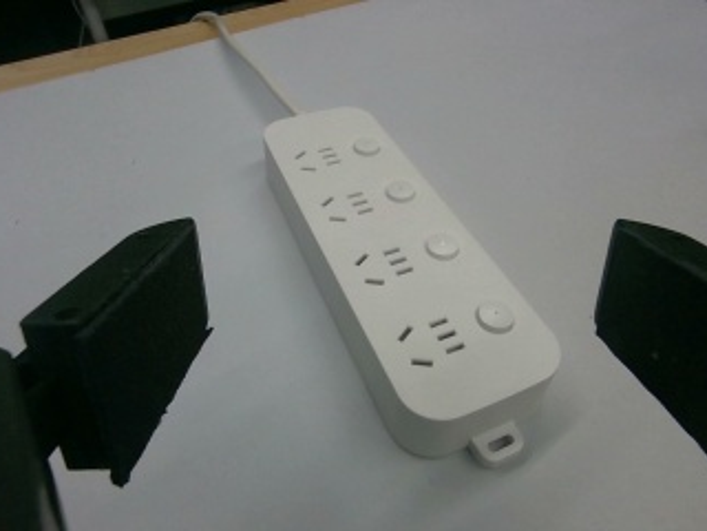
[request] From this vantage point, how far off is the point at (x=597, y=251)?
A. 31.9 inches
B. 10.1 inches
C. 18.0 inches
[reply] B.
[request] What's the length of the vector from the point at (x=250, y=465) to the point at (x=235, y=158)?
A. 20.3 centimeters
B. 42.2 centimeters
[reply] A.
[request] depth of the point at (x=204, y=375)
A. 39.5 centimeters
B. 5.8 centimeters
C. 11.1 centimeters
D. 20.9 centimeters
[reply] D.
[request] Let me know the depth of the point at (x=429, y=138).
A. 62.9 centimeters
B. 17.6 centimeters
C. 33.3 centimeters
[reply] C.
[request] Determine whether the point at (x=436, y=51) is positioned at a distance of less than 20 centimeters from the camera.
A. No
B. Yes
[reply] A.
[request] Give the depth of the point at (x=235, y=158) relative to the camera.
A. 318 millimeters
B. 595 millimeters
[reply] A.
